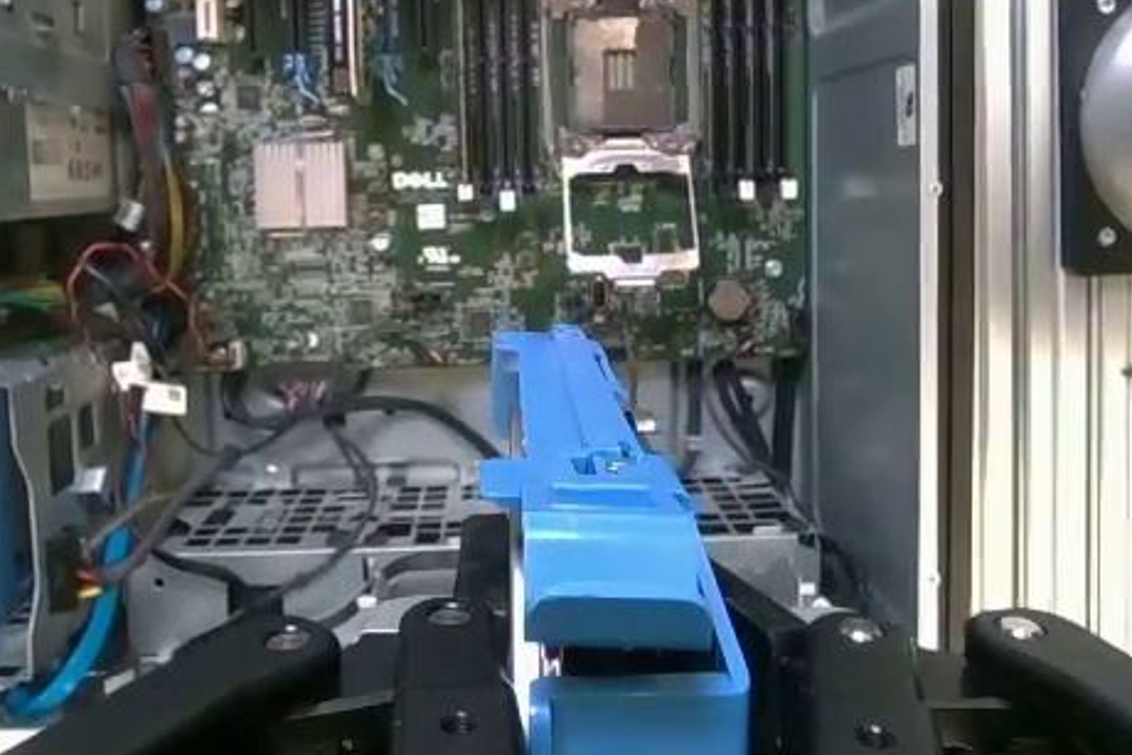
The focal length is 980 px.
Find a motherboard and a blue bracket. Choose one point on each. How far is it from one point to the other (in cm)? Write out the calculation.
Motherboard: pixel (476, 15), depth ~ 47.9 cm
Blue bracket: pixel (616, 574), depth ~ 11.1 cm
Offset in the image plane ~ 15.6 cm
Depth offset = 47.9 - 11.1 = 36.8 cm
Straight-line distance = sqrt(offset in the image plane**2 + depth offset**2) = sqrt(15.6**2 + 36.8**2) = 40.0 cm
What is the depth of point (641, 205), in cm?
48.9
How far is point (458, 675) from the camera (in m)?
0.10
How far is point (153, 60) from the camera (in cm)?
45.8
